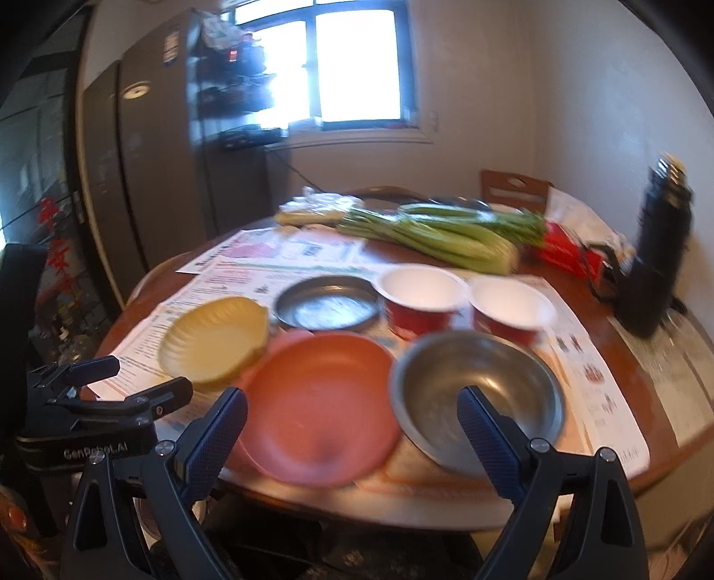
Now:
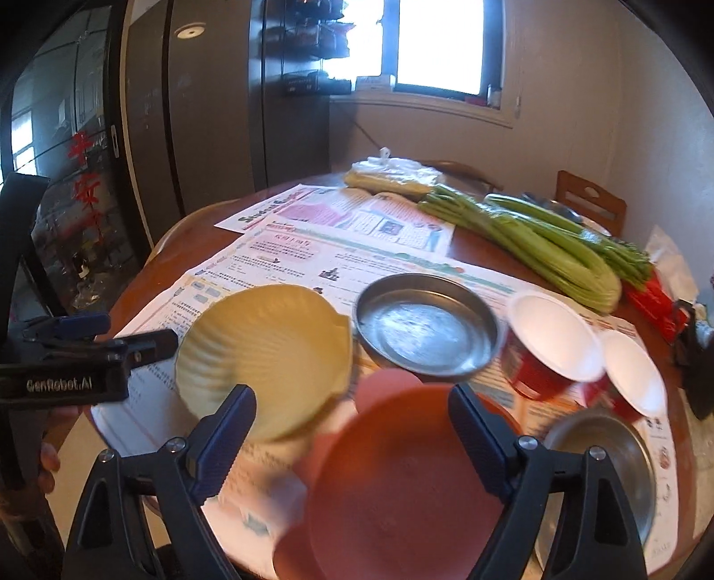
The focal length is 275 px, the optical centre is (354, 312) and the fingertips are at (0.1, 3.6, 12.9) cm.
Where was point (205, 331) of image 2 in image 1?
[175, 333]
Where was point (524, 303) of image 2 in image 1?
[396, 274]
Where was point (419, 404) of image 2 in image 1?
[309, 347]
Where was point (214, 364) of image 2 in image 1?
[182, 352]
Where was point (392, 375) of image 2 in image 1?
[292, 332]
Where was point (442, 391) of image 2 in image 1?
[325, 337]
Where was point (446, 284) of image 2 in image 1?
[343, 278]
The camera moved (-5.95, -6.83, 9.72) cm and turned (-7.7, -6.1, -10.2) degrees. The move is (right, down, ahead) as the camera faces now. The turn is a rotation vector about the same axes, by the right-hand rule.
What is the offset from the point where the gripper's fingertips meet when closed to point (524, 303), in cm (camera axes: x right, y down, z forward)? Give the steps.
Match in image 1: (396, 274)
Lens distortion: too large to triangulate
Estimated depth ≈ 21.7 cm
Right of the camera ≈ 15.6 cm
Down from the camera ≈ -0.8 cm
From the fingertips = (right, down, depth) − fingertips = (15.6, -0.8, 21.7) − (0.1, 3.6, 12.9) = (15.5, -4.4, 8.8) cm
Between the fingers? no
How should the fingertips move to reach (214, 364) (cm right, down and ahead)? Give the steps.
Match in image 1: (182, 352)
Lens distortion: significant, but it mostly cancels in the depth
Corrected for the turn = (182, 352) rotated by (7.7, 6.1, 10.2) degrees = (220, 287)
Parallax in y = 287 − 364 = -77 px
Pixels from centre = 287 − 312 = -25 px
Depth = (focal length × move down − pixels from centre × move ahead) / parallax = (275 × (-6.83) − (-25) × 9.72) / (-77) = (-1878.25 − (-243)) / (-77) = -1635.25 / (-77) = 21.2 cm
Right of the camera ≈ -12.0 cm
Down from the camera ≈ 4.6 cm
From the fingertips = (right, down, depth) − fingertips = (-12.0, 4.6, 21.2) − (0.1, 3.6, 12.9) = (-12.1, 1.0, 8.3) cm
Between the fingers? no
